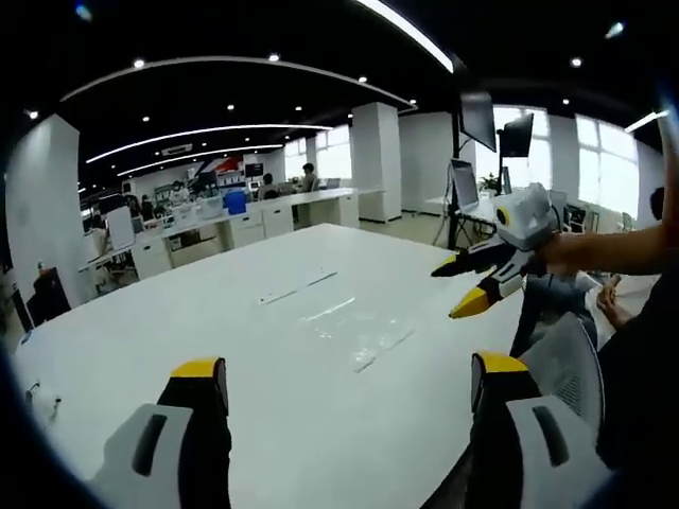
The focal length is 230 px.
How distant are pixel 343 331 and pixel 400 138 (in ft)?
18.626

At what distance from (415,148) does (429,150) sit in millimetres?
374

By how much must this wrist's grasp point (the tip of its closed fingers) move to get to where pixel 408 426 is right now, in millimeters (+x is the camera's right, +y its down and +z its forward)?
(94, 199, 122)

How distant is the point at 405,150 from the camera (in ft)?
16.472

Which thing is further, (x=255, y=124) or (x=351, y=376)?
(x=255, y=124)

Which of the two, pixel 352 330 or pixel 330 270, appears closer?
pixel 352 330

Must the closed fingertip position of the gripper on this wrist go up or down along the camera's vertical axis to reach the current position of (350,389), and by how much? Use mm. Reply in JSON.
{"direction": "down", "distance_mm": 173}

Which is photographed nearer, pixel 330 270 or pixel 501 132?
pixel 330 270

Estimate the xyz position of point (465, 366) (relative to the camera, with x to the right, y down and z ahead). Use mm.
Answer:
(222, 207, 338)

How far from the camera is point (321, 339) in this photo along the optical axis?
45.1 cm

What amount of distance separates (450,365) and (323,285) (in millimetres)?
436

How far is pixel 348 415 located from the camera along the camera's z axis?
0.277 m

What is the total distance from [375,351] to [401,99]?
485.7 cm

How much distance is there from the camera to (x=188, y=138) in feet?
13.990

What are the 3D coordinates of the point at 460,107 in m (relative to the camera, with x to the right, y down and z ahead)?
(0.425, -0.545, 0.617)

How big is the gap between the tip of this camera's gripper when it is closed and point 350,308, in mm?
443

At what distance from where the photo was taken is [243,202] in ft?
7.677

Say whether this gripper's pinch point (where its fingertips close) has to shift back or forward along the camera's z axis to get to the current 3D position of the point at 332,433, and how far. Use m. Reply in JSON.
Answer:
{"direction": "forward", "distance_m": 0.123}

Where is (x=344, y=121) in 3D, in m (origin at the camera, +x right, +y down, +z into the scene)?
(-0.046, -3.703, 5.447)

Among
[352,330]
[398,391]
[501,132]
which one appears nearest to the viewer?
[398,391]

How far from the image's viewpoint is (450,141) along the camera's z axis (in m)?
4.176

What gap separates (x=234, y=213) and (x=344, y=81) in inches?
119.83

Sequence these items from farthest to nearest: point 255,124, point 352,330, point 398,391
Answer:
point 255,124, point 352,330, point 398,391

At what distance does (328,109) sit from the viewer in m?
4.662

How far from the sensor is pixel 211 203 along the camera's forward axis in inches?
87.28

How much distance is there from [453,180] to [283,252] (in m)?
0.822

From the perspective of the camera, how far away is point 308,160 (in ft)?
21.686
